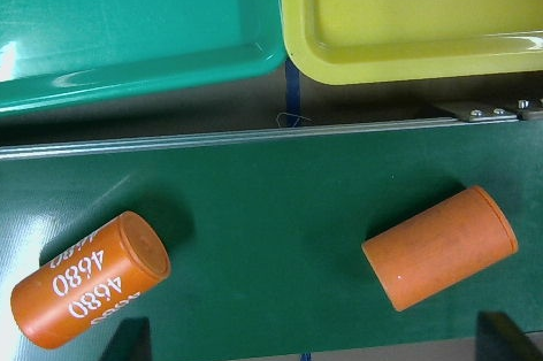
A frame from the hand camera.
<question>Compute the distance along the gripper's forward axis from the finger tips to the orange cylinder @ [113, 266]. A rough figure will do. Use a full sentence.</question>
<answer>Ignoring sideways offset, the orange cylinder @ [113, 266] is ahead of the fingertips along the approach axis by 13 cm.</answer>
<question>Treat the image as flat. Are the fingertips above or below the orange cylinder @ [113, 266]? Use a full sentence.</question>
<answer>The fingertips appear below the orange cylinder @ [113, 266] in the image.</answer>
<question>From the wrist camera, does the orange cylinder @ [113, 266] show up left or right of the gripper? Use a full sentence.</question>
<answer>With respect to the fingers, the orange cylinder @ [113, 266] is located on the left.</answer>
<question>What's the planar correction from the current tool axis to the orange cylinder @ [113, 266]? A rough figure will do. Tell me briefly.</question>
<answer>Move 10 cm to the left and 3 cm down.</answer>
